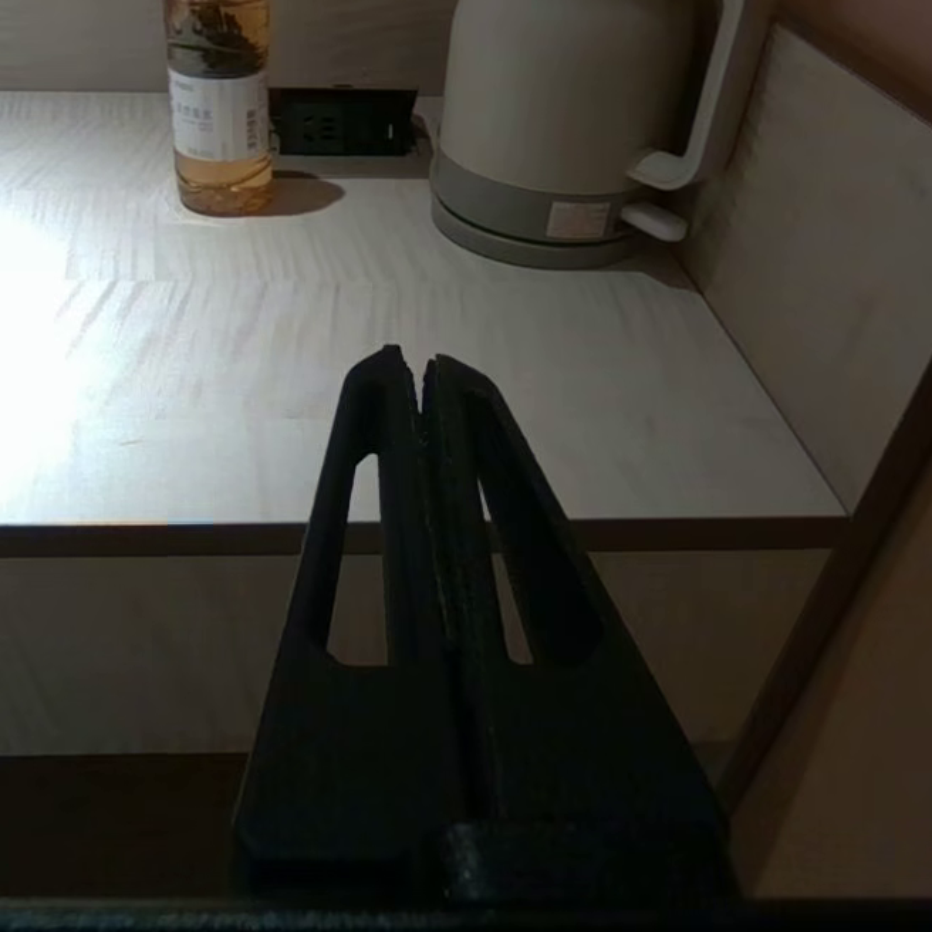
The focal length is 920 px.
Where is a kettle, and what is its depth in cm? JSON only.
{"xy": [573, 27], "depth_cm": 47.8}
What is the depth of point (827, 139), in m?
0.410
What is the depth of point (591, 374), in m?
0.475
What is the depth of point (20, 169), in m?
0.645
